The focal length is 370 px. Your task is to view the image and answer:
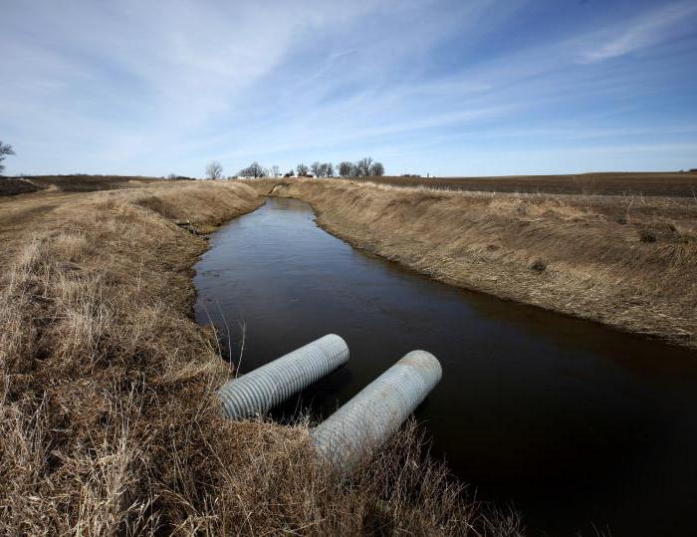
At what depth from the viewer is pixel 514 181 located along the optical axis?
5834 cm

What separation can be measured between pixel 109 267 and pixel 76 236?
3486mm

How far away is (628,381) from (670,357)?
2.07 metres

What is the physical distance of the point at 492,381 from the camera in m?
8.60

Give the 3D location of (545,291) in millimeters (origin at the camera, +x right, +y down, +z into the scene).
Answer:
(7572, 882, 14188)

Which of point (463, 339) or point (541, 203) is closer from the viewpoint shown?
point (463, 339)

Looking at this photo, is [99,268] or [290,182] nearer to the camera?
[99,268]

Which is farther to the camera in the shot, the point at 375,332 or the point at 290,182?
the point at 290,182

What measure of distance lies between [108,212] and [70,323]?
18462 millimetres

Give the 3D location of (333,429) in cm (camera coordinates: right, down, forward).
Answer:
(-22, 230, 526)

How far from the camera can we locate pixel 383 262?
20578 millimetres

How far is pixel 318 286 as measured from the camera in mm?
15867

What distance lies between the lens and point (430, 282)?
16859mm

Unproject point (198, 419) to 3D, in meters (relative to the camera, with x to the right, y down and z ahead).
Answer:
(-1.86, 1.87, 4.56)

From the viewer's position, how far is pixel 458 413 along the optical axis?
7434 mm

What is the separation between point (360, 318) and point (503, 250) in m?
9.14

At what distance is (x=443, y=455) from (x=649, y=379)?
608 cm

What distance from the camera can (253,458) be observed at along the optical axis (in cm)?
366

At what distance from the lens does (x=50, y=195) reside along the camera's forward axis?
36.0 meters

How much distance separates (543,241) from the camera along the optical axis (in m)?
16.6

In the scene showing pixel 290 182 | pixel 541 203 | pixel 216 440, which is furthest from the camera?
pixel 290 182

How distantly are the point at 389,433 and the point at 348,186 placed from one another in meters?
44.0

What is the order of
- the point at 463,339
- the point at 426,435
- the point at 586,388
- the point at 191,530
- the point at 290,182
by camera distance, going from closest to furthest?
the point at 191,530, the point at 426,435, the point at 586,388, the point at 463,339, the point at 290,182
